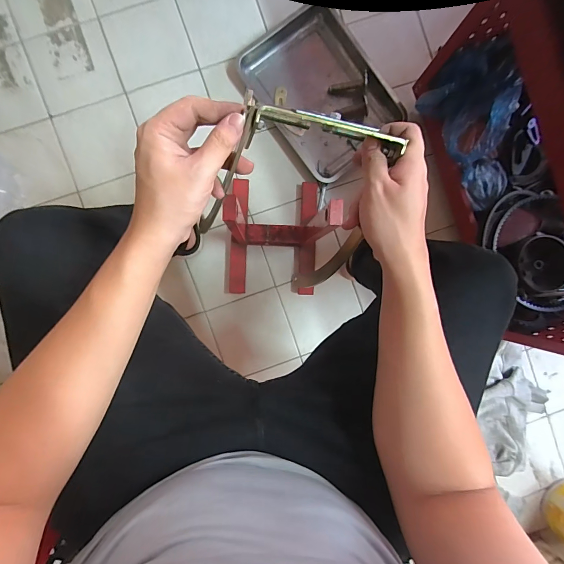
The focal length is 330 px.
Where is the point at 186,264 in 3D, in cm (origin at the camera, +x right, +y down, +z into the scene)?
(-24.6, -4.6, 84.9)

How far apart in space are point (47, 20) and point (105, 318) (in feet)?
3.14

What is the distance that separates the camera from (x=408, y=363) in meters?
0.29

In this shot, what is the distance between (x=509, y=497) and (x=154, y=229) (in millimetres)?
1148

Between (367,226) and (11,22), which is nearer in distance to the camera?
(367,226)

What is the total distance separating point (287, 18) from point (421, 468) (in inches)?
37.64

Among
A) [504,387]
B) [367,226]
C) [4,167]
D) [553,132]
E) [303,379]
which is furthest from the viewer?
[504,387]

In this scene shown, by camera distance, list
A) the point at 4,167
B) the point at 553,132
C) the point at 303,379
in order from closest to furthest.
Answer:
the point at 303,379 → the point at 553,132 → the point at 4,167

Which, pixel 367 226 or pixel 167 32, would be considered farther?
pixel 167 32

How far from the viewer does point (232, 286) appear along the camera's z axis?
33.13 inches

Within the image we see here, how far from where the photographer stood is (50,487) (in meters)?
0.25

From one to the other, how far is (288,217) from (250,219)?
0.323 ft

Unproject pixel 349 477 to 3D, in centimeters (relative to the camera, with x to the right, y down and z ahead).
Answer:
(7.0, 20.4, 34.3)

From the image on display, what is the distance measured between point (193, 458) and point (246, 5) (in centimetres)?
97.4

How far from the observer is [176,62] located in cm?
81.3

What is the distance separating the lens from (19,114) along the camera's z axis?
80.9 centimetres

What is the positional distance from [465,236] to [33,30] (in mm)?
1140

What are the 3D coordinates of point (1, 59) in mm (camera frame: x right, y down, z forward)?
(-678, -538, 794)

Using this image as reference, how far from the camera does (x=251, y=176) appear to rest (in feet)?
2.87

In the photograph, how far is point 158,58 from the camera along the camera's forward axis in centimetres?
81.1

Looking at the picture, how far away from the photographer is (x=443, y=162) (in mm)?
778

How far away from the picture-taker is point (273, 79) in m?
0.82

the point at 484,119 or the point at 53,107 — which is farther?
the point at 53,107
